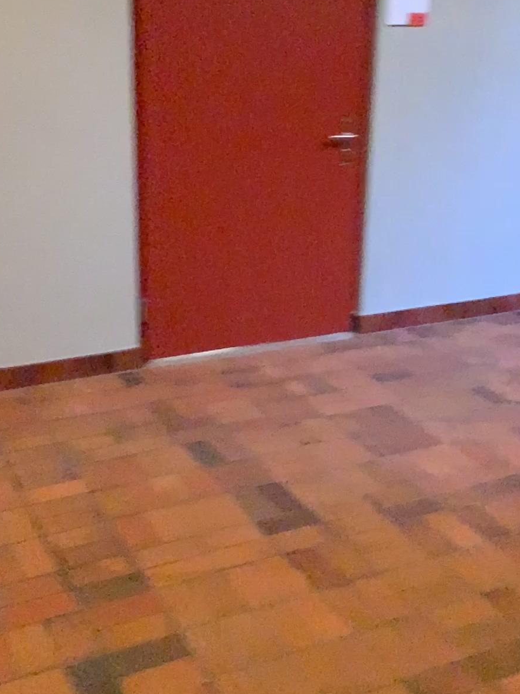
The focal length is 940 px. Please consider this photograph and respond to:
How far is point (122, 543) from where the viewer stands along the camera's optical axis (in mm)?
2882

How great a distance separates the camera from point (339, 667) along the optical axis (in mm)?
2371

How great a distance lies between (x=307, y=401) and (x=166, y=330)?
0.84 m

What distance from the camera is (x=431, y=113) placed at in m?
4.57

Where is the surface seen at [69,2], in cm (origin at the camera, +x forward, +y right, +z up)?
(365, -75, 135)

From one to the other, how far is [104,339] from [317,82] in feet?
4.99

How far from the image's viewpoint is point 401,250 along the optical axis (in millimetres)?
4756

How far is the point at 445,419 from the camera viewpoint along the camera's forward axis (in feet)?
12.3

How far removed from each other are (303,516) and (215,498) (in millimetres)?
307

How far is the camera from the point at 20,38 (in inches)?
142

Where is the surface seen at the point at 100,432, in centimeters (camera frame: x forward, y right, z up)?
(360, -61, -32)

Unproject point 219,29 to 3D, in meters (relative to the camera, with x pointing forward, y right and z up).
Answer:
(4.00, -0.17, 1.37)

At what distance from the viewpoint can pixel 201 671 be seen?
2.35m

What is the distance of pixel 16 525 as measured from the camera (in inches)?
117

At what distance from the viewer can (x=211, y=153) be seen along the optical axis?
13.7 ft

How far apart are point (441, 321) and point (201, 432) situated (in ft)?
5.67

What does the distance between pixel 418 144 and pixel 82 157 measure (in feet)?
5.58

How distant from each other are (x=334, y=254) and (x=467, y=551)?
2063 mm
